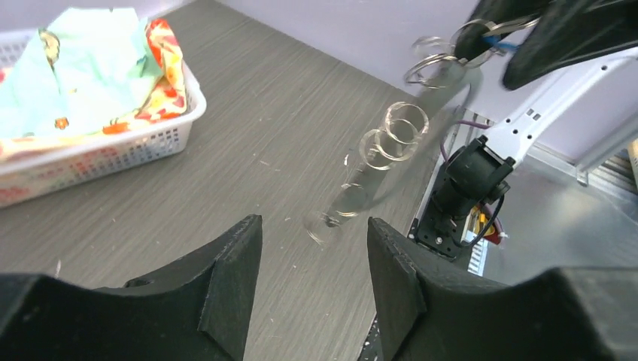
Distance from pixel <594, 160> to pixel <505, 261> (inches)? 14.5 in
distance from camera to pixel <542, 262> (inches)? 21.4 in
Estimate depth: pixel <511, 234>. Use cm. 56.9 cm
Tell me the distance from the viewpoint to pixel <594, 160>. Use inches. 27.1 in
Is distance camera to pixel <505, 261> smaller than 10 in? no
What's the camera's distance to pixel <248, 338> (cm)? 39.2 cm
